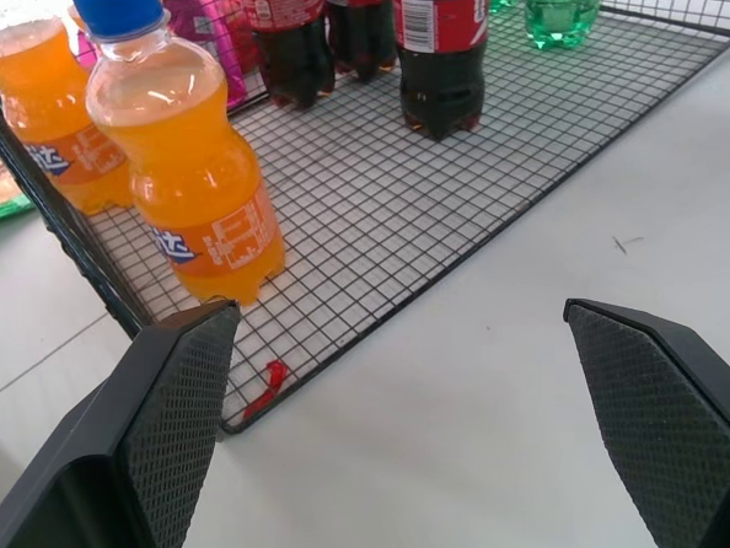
Query: What's the distance from my viewpoint to the surface at 209,286?
[A] 363 millimetres
[B] 516 millimetres
[C] 255 millimetres
Result: [C] 255 millimetres
Query: Depth check: is the surface at 606,224 in front of the surface at 196,106 from the camera's point of view?
[A] Yes
[B] No
Result: [B] No
Query: which is deeper the surface at 89,401 or the surface at 333,381
[A] the surface at 333,381
[B] the surface at 89,401
Result: [A] the surface at 333,381
Query: I'm checking: the surface at 97,216 further than 500 millimetres from the camera?
[A] No
[B] Yes
Result: [A] No
